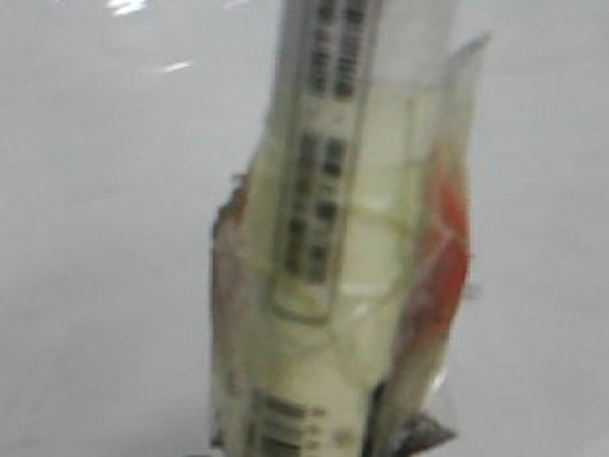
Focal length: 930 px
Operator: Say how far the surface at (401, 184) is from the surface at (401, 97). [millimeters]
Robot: Around 8 millimeters, point to point.
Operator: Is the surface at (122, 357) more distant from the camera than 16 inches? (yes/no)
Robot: No.
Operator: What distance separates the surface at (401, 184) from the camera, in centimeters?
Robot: I'd estimate 8.1 centimeters.
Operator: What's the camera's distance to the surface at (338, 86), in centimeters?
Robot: 7.8 centimeters or so.
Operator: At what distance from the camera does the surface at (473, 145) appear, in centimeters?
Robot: About 21.6 centimeters.
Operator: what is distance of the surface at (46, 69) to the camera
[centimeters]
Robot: Looks like 18.2 centimeters.
